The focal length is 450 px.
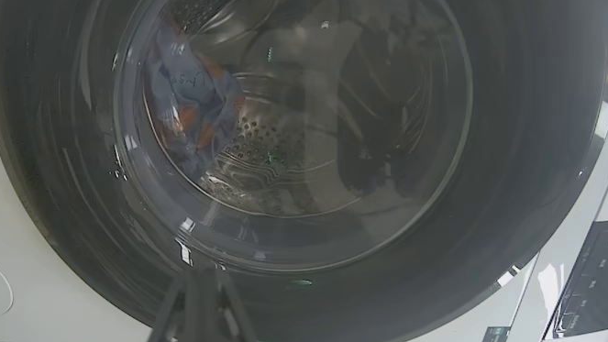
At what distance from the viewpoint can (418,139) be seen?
388 millimetres

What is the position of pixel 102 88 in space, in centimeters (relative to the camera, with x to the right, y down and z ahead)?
(-16.3, -6.8, 34.5)

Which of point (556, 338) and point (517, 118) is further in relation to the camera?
point (556, 338)

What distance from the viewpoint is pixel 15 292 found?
1.491 ft

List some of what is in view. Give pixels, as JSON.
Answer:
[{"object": "clothes", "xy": [187, 101]}]

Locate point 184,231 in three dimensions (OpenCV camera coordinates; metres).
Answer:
(-0.116, 0.060, 0.424)

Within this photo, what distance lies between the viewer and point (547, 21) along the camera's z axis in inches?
12.50

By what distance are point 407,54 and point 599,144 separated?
0.145 metres

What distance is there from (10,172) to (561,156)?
0.423m

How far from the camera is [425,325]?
42.3cm

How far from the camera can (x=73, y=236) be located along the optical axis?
36.1 cm

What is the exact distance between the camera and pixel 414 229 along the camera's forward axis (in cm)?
40.7

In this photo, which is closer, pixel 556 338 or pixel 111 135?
pixel 111 135

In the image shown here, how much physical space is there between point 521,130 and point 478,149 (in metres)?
0.031

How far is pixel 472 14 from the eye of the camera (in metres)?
0.347

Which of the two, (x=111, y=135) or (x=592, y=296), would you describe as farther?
(x=592, y=296)

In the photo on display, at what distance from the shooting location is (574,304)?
0.473 metres

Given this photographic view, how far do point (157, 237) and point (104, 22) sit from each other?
0.631 ft
